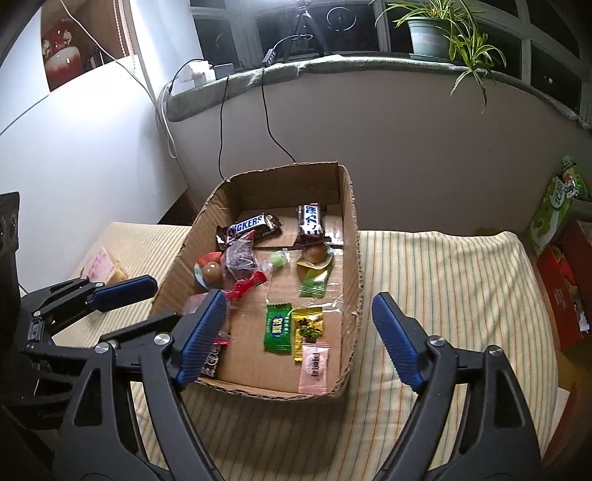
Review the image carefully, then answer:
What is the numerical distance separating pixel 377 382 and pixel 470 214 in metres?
0.59

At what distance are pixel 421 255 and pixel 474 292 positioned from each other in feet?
0.25

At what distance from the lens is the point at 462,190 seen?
47.5cm

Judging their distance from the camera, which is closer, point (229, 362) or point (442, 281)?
point (229, 362)

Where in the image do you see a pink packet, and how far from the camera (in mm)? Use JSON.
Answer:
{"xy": [315, 366], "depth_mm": 161}

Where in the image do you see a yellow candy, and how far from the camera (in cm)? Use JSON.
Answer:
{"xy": [308, 326], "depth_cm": 18.2}

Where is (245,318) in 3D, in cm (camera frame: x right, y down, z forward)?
(-5.2, 8.4, 21.1)

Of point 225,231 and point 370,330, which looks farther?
point 225,231

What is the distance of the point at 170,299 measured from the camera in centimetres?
19.0

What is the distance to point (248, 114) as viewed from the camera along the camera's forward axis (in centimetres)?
49.2

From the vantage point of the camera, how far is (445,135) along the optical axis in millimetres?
399

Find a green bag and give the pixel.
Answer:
[558, 204]

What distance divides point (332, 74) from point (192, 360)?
50.5 centimetres

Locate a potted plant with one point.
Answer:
(429, 33)

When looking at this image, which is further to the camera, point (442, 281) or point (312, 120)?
point (312, 120)

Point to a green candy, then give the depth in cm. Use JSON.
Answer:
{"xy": [278, 328], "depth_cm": 18.9}

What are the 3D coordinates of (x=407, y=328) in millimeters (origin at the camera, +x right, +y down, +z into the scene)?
(45, 39, 80)

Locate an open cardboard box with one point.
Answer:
[353,236]

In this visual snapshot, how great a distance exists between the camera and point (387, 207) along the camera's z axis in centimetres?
58.5

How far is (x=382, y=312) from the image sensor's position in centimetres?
9.9

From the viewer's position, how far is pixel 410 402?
12.9 cm

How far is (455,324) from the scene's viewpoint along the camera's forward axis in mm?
165

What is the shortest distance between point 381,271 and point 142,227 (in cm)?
42.9
